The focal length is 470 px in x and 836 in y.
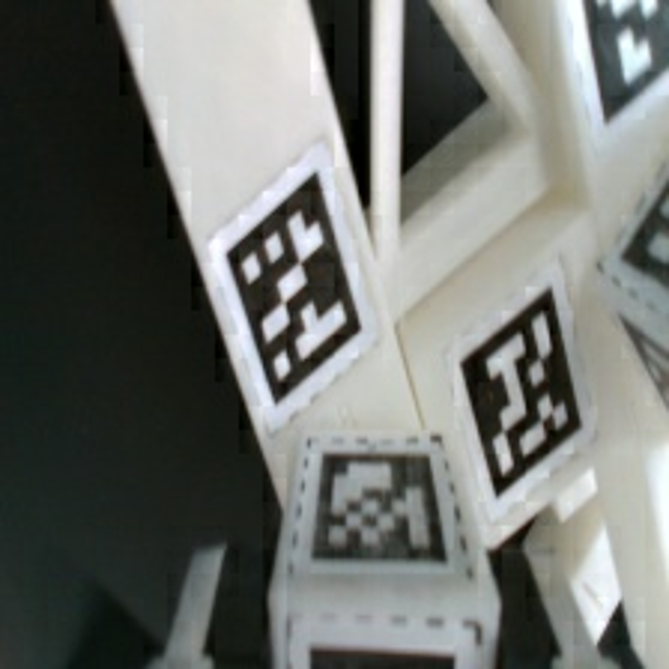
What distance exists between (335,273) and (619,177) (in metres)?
0.057

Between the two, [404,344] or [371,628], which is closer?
[371,628]

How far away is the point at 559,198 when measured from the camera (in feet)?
0.327

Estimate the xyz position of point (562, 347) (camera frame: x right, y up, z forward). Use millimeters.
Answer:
(47, -2, 100)

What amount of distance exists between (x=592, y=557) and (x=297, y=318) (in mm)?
158

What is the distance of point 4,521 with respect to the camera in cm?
18.9

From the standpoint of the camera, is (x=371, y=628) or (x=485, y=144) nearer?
(x=371, y=628)

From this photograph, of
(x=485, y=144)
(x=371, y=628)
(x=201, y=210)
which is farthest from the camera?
(x=485, y=144)

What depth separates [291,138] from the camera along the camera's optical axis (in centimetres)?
8.6

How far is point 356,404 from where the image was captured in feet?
0.311

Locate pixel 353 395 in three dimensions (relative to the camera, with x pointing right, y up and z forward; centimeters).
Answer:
(0.3, -0.8, 9.4)

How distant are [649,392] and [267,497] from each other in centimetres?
14.0

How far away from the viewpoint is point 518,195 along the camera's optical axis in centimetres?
10.2

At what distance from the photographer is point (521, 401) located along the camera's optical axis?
10.1 cm

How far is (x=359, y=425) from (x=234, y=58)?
1.81 inches

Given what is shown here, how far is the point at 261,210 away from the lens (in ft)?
0.287

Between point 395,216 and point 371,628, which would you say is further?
point 395,216

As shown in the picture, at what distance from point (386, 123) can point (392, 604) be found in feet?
0.178

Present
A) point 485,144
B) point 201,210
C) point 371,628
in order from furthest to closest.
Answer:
point 485,144, point 201,210, point 371,628

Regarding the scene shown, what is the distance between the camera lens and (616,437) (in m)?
0.104

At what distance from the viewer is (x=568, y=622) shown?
0.072 m

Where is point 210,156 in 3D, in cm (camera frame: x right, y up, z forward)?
(-2.3, 1.8, 8.6)
